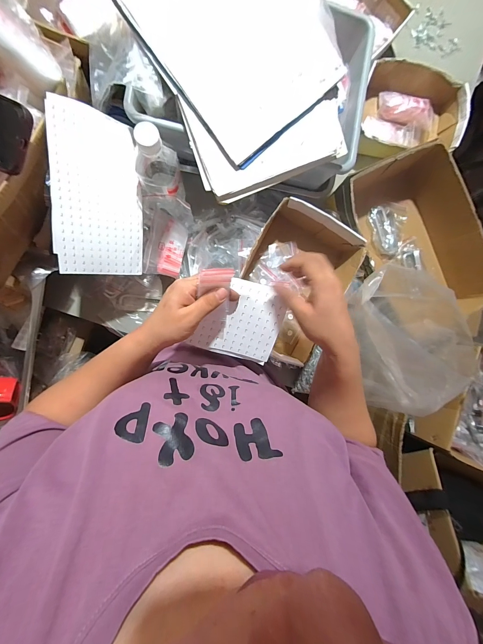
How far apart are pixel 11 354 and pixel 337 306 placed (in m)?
0.562

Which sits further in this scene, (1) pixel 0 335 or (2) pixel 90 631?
(1) pixel 0 335

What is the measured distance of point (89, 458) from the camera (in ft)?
0.708

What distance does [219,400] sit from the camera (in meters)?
0.301

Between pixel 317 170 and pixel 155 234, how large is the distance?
0.319 metres

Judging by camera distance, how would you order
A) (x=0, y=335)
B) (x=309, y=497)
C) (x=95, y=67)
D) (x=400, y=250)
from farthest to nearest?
1. (x=400, y=250)
2. (x=0, y=335)
3. (x=95, y=67)
4. (x=309, y=497)

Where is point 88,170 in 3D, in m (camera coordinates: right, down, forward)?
(-0.231, -0.228, 0.401)

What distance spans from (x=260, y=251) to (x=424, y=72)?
0.535 m

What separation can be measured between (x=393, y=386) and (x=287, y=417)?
0.203m

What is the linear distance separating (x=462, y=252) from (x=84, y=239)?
743 millimetres

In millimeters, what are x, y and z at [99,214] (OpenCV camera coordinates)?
(-224, -170, 419)

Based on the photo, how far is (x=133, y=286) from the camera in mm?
543

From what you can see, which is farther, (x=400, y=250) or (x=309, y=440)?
(x=400, y=250)

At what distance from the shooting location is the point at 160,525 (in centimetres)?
19.1

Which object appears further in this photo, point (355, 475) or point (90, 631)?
point (355, 475)

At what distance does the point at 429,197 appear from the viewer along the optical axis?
0.587 meters

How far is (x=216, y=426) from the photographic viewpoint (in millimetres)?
271

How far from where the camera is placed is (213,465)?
23.1cm

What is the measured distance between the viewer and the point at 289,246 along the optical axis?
18.74 inches

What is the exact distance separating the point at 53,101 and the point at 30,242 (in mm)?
203

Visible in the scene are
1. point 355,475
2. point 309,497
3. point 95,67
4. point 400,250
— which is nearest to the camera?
point 309,497

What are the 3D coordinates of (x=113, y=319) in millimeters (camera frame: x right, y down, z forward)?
(-267, -5, 554)

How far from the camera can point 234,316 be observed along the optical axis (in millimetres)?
372
